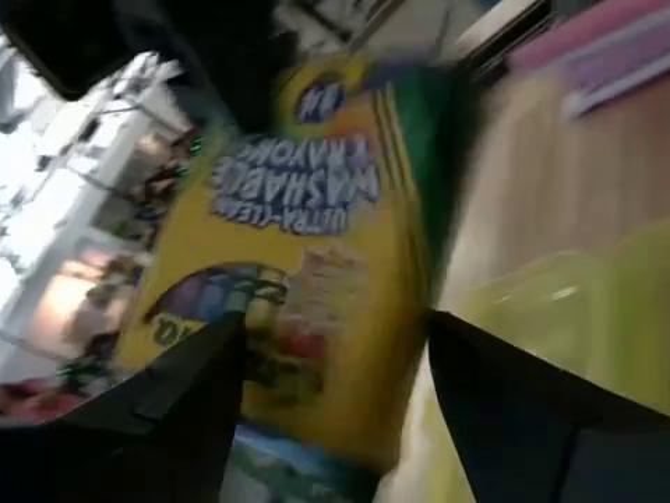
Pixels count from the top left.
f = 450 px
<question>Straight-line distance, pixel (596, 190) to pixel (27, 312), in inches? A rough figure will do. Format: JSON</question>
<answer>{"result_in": 157}</answer>
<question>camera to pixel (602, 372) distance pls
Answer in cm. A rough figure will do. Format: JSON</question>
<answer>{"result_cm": 30}</answer>
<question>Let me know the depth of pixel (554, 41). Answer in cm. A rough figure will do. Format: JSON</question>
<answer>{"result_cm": 39}</answer>
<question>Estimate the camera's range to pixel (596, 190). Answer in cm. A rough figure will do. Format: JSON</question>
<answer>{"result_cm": 37}</answer>
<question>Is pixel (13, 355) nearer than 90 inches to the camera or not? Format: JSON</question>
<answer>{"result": false}</answer>
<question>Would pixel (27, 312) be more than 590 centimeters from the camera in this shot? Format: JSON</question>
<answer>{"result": false}</answer>
